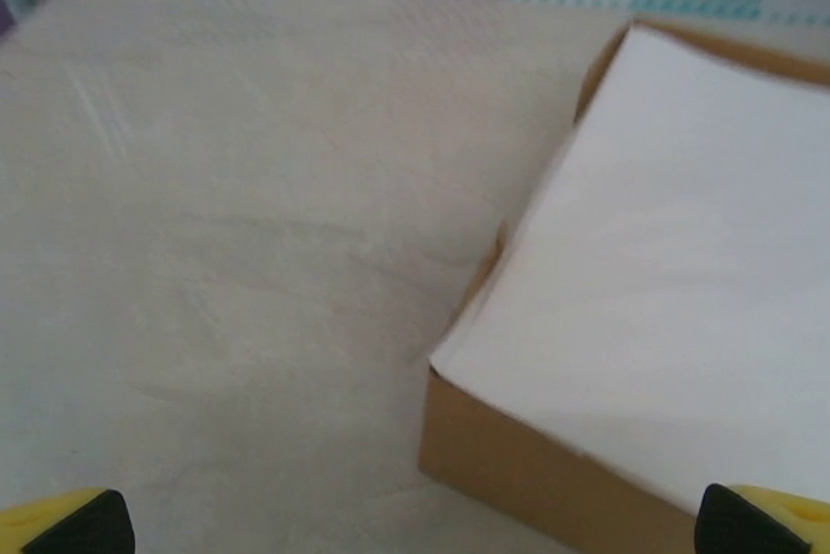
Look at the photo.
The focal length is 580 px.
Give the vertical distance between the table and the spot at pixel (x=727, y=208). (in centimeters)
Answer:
5.4 centimetres
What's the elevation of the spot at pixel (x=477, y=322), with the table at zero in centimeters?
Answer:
5.4 centimetres
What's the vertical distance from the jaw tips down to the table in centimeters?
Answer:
8.0 centimetres
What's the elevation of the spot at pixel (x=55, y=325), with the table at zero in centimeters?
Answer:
0.0 centimetres
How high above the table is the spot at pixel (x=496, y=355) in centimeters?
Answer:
5.3 centimetres
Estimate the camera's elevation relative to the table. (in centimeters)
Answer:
17.4 centimetres
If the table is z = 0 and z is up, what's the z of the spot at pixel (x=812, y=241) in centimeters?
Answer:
5.2 centimetres
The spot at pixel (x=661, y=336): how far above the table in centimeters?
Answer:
5.3 centimetres
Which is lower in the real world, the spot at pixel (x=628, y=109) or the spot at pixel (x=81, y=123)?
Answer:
the spot at pixel (x=81, y=123)
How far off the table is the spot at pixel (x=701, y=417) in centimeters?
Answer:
5.1 centimetres
